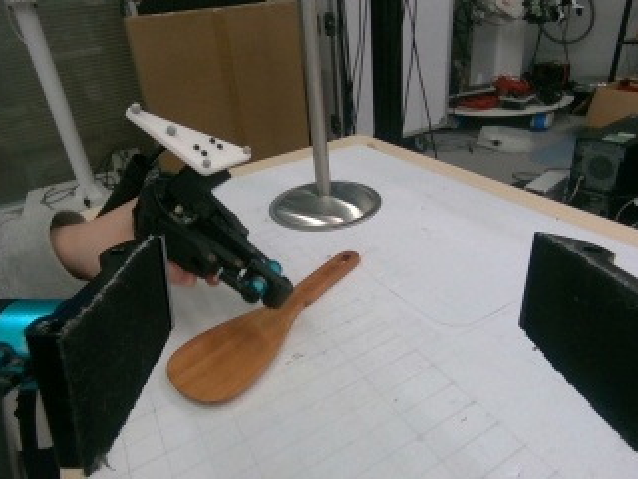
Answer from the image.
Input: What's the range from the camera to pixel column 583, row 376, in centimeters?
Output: 8
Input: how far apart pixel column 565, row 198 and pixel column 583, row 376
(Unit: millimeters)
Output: 1805
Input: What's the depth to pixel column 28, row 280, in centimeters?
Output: 33
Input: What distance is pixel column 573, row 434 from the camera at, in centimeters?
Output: 27
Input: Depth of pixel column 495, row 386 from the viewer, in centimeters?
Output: 30
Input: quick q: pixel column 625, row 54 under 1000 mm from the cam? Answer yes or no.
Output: No
